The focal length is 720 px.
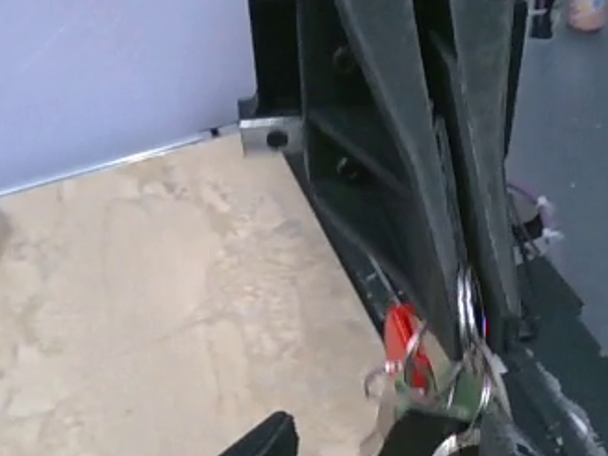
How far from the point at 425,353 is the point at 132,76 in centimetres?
63.0

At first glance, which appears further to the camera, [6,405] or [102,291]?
[102,291]

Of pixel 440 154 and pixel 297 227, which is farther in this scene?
pixel 297 227

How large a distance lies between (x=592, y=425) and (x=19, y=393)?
407mm

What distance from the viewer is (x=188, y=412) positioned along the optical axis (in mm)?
516

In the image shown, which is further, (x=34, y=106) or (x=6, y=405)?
(x=34, y=106)

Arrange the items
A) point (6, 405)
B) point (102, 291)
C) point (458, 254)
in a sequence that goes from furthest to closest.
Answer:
point (102, 291) → point (6, 405) → point (458, 254)

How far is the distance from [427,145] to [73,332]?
1.600 ft

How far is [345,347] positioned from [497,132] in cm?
40.4

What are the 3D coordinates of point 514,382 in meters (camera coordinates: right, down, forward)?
(0.148, 0.109, 0.489)

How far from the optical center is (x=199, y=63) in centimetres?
75.3

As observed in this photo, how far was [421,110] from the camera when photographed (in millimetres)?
152

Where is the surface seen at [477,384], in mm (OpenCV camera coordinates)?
(37, 34, 150)

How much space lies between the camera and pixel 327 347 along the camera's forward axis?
0.541 meters

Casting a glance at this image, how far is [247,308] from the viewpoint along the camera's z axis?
0.580 meters

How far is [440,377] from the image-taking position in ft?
0.522

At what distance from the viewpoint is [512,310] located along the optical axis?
143mm

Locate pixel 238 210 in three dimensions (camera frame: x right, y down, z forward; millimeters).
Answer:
(-56, -14, 665)

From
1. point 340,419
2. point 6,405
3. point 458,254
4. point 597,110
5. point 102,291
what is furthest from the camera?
point 597,110

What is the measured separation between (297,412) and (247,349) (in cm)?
7.1

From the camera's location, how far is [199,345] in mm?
559

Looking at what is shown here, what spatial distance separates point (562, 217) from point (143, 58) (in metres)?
0.418

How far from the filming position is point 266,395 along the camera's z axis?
51.7 centimetres
